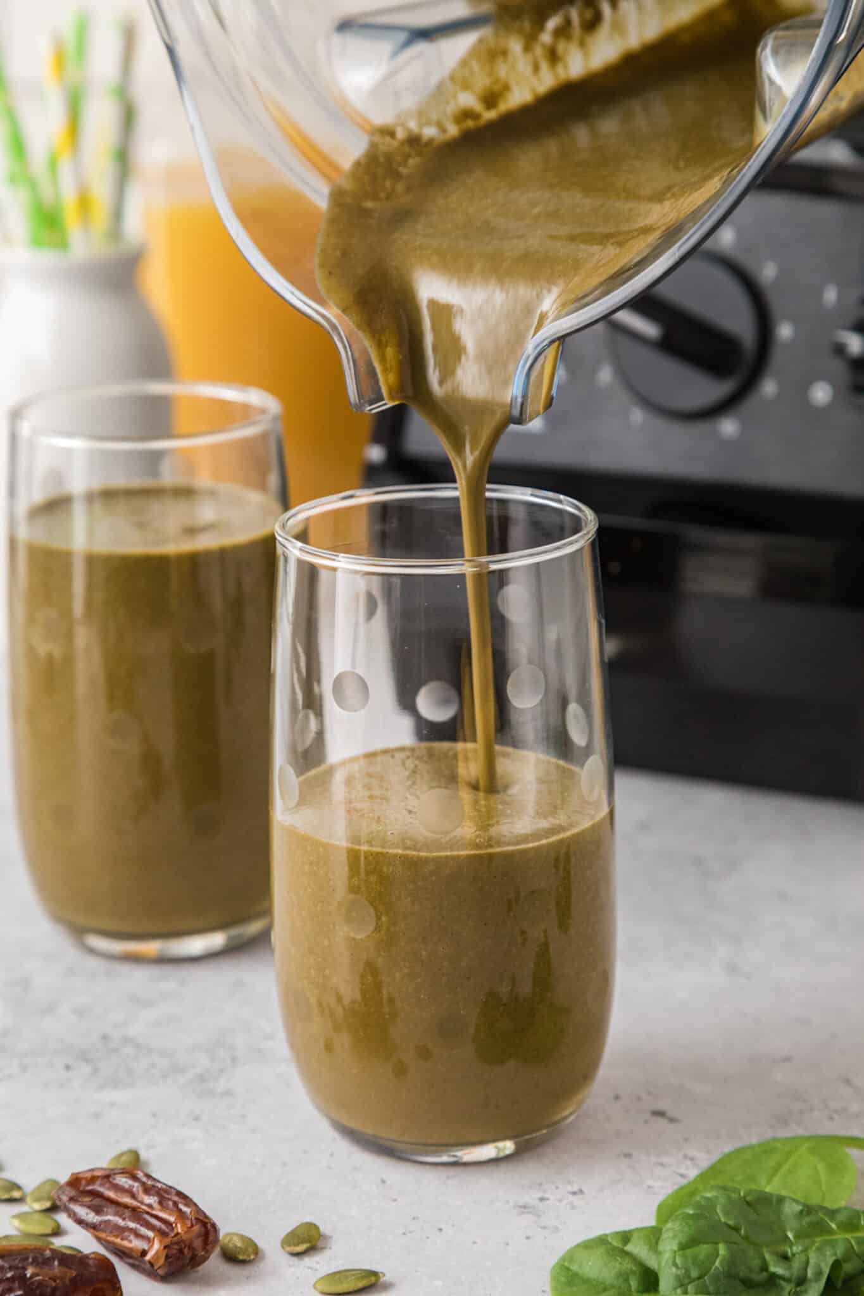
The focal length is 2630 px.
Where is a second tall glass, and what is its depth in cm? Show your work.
Location: (412, 828)
Edges: (433, 492), (454, 1160)
Span in the image = √((454 − 433)² + (1160 − 492)²) = 668 px
Physical span ≈ 14.7 cm
Distance = focal length × physical span ÷ span in the image = 2630 × 14.7 ÷ 668 = 57.9 cm
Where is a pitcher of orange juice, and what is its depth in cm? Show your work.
Location: (245, 319)
Edges: (149, 155), (346, 488)
Span in the image = √((346 − 149)² + (488 − 155)²) = 387 px
Physical span ≈ 12.4 cm
Distance = focal length × physical span ÷ span in the image = 2630 × 12.4 ÷ 387 = 84.3 cm
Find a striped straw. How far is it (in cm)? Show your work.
Location: (75, 108)
Edges: (60, 237), (83, 12)
Span in the image = √((83 − 60)² + (237 − 12)²) = 226 px
Physical span ≈ 7.4 cm
Distance = focal length × physical span ÷ span in the image = 2630 × 7.4 ÷ 226 = 86.1 cm
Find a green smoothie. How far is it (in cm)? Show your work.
Location: (143, 705)
Edges: (143, 488), (147, 934)
Span in the image = √((147 − 143)² + (934 − 488)²) = 446 px
Physical span ≈ 11.2 cm
Distance = focal length × physical span ÷ span in the image = 2630 × 11.2 ÷ 446 = 66.0 cm
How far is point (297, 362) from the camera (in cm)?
84.0
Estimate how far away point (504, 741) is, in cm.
57.4
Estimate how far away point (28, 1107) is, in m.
0.613
